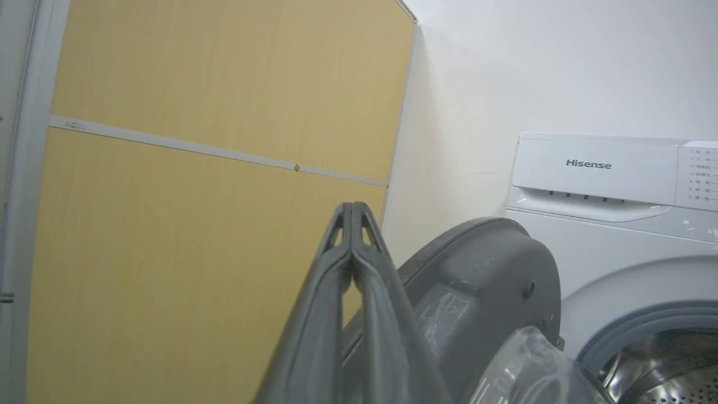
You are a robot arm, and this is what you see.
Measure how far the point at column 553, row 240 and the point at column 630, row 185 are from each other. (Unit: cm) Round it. Estimated: 12 cm.
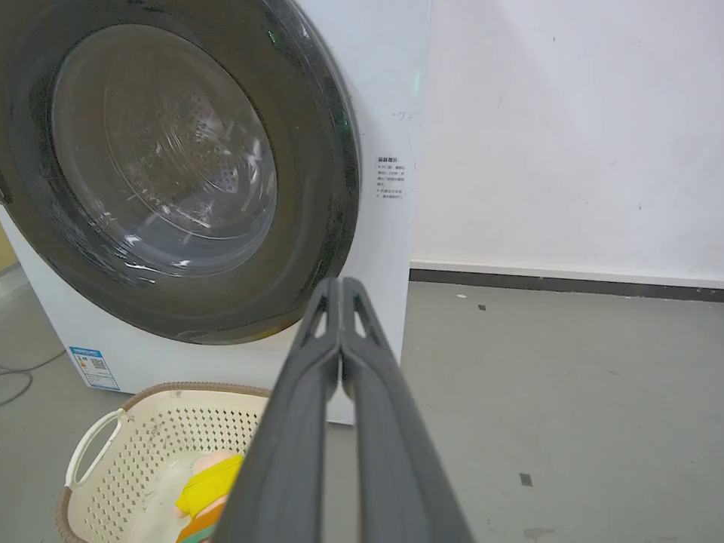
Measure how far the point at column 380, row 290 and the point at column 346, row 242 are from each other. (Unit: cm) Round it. Estimated: 11 cm.
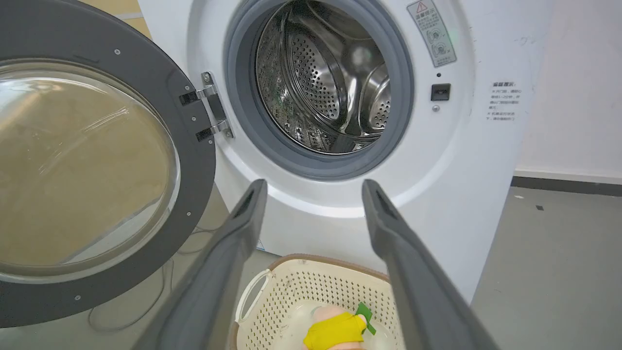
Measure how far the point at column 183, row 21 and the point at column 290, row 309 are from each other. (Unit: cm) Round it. Estimated: 63 cm.
